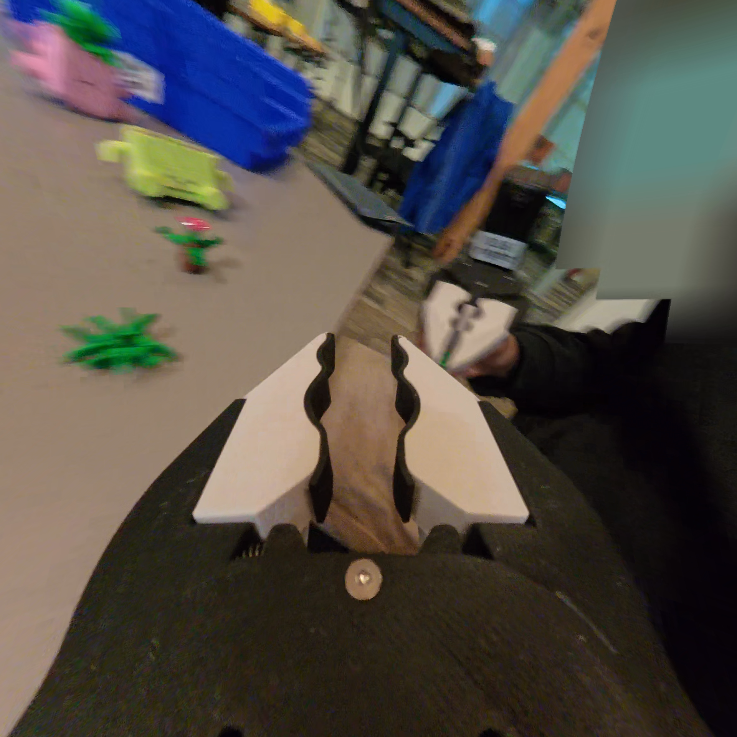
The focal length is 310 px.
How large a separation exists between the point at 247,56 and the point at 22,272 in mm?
518

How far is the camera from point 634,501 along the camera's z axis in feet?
0.668

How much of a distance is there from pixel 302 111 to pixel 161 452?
1.925 ft

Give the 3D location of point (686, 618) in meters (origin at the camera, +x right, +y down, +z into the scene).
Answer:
(0.158, 0.125, 0.154)

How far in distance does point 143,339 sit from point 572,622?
199mm

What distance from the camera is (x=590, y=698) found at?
3.9 centimetres

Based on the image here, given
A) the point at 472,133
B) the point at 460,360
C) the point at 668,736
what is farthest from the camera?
the point at 472,133

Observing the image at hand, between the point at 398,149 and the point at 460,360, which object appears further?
the point at 398,149

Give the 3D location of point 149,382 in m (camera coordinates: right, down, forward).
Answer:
(-0.114, 0.008, 0.161)

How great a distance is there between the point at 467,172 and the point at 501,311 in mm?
2140

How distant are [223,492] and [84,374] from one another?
13.5 cm

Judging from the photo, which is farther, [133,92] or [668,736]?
[133,92]

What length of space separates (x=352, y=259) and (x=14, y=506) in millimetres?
338

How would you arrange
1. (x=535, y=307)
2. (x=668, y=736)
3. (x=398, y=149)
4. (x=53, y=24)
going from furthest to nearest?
(x=535, y=307) > (x=398, y=149) > (x=53, y=24) > (x=668, y=736)

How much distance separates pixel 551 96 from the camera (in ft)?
6.713

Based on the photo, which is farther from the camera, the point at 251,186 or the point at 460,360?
the point at 251,186

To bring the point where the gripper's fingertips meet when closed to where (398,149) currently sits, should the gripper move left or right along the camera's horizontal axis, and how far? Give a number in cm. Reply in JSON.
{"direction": "right", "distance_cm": 17.4}

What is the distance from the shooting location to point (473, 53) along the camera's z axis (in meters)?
1.174

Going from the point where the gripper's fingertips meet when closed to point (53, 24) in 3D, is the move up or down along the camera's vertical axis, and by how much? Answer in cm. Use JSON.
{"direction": "up", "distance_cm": 27.7}

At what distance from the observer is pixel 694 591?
15.7cm

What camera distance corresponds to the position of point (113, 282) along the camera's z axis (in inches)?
7.54

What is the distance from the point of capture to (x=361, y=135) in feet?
4.740

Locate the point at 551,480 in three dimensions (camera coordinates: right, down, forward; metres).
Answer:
(0.042, 0.026, 0.071)

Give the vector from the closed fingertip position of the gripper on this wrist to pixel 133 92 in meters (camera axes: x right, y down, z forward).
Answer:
(-0.272, -0.305, 0.204)

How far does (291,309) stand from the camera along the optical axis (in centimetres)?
25.6

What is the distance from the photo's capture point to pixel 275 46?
12.826ft

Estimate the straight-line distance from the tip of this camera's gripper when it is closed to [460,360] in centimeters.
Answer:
7.5
